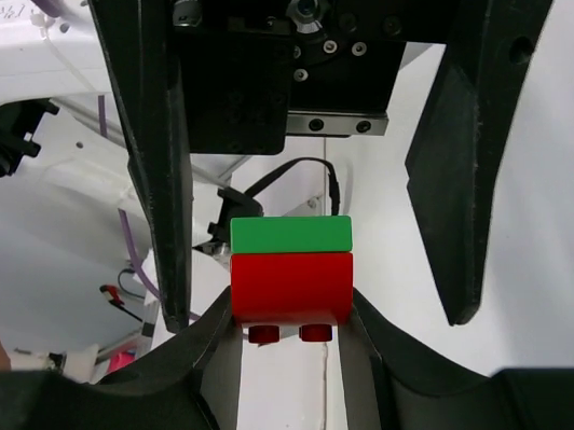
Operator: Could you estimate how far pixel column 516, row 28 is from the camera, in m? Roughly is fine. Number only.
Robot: 0.12
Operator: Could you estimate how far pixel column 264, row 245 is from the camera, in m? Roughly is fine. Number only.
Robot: 0.11
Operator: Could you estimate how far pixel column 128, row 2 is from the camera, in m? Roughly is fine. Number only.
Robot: 0.11
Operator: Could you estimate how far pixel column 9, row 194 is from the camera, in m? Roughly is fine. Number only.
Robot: 1.11
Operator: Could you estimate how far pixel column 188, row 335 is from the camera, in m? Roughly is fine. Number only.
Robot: 0.10
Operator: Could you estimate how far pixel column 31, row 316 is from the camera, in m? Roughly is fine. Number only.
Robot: 1.69
